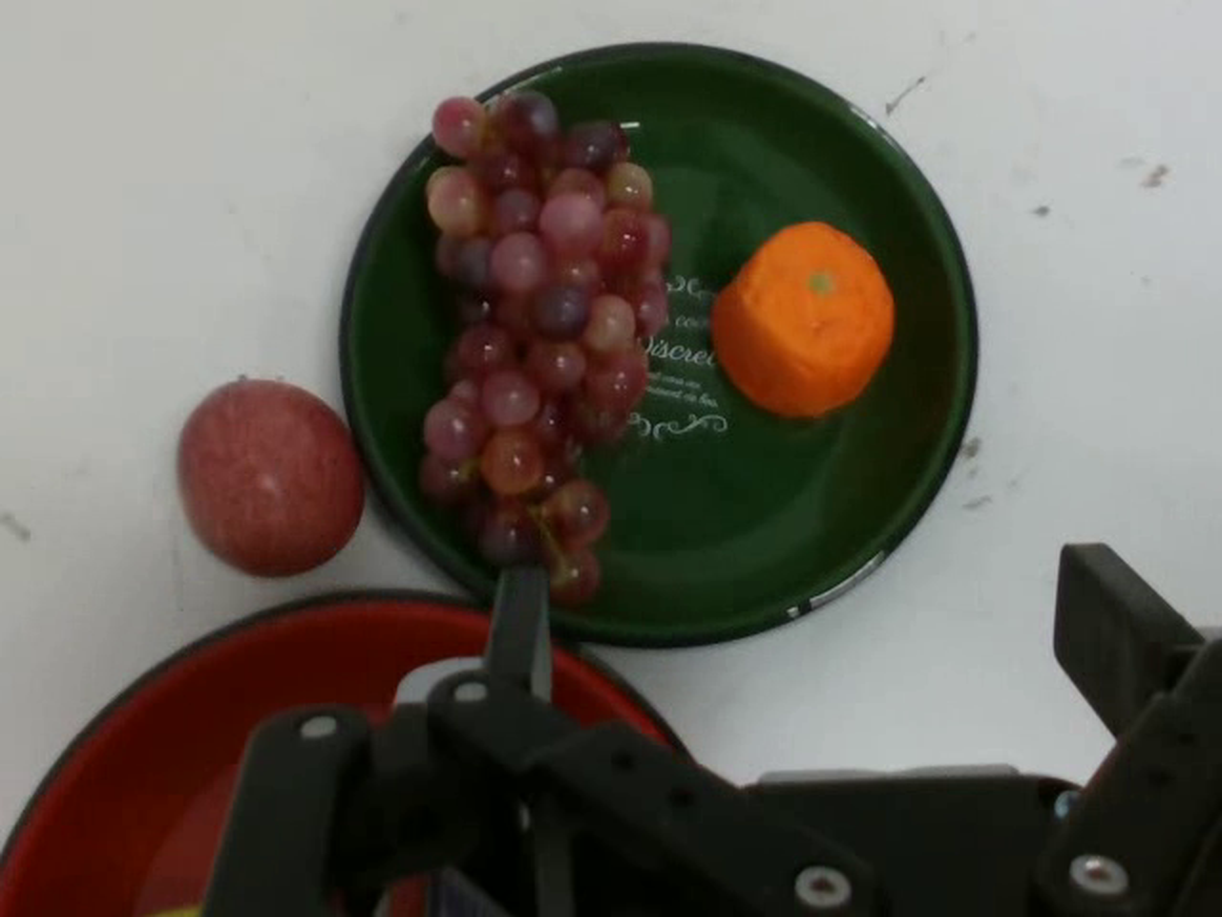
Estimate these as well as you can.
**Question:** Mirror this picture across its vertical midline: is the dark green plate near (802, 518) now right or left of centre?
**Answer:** left

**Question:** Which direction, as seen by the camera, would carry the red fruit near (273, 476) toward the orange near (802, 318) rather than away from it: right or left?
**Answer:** right

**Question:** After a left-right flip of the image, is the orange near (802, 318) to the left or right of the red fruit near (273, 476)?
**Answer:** left

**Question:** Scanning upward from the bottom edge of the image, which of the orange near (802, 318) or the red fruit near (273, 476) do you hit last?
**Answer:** the orange

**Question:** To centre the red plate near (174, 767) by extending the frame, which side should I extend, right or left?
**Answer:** left

